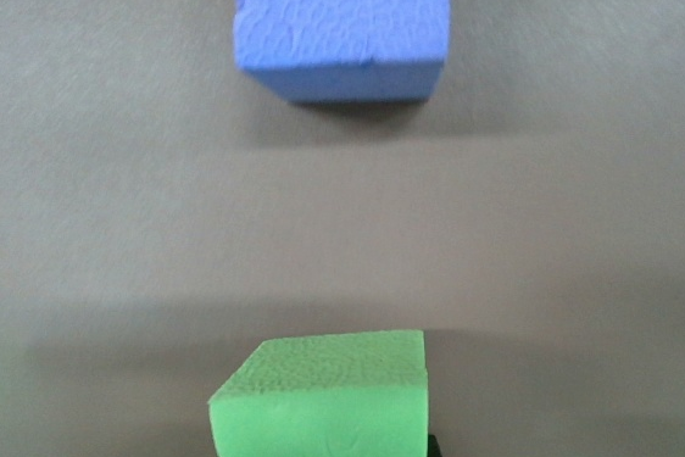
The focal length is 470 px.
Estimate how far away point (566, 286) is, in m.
0.193
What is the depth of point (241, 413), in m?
0.125
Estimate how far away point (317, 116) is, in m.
0.184
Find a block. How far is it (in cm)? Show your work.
Location: (318, 49)
Opposite edges: (234, 48), (447, 48)
Size in the image = 447 - 234 = 213 px
Actual size ≈ 5.6 cm
Distance = focal length · actual size / size in the image = 470 · 5.6 / 213 = 12.4 cm
